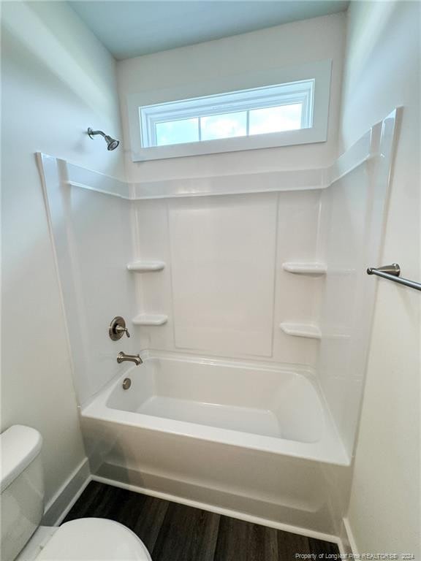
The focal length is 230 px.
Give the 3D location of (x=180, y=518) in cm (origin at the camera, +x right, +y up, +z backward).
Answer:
(-16, -123, -117)

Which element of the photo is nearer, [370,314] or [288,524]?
[370,314]

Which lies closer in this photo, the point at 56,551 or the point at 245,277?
the point at 56,551

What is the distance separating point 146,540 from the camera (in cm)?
109

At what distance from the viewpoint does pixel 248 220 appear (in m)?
1.56

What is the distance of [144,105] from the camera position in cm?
156

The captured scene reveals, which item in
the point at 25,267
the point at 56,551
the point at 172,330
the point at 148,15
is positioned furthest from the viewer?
the point at 172,330

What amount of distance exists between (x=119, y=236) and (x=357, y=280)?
57.5 inches

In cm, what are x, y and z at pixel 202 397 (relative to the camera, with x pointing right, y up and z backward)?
(-6, -93, -182)

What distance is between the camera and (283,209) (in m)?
1.50

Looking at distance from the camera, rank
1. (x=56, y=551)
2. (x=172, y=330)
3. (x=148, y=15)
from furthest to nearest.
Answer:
(x=172, y=330) → (x=148, y=15) → (x=56, y=551)

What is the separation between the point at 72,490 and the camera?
1.25 m

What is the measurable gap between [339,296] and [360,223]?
41cm

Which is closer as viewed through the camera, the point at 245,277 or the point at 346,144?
the point at 346,144

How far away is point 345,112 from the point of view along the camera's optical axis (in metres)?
1.22

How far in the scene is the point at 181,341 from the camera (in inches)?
72.9

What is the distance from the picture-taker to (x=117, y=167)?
1581mm

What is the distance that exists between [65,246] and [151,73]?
1.29 metres

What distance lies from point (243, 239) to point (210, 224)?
253 mm

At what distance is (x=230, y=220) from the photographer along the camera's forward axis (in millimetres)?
1588

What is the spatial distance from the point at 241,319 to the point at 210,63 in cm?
169

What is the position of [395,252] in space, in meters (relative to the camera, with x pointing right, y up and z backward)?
(0.59, 0.09, -0.73)

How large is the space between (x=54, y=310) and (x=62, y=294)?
0.29 feet
